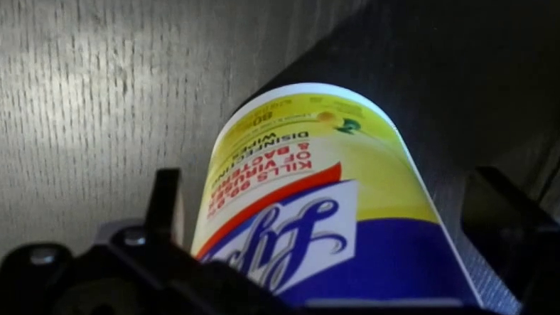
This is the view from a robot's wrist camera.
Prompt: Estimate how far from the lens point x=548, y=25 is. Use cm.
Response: About 26.2 centimeters

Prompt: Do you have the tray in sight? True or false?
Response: False

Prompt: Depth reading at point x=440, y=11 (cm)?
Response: About 25.7 centimeters

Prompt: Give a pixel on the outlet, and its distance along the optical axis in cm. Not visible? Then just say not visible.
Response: not visible

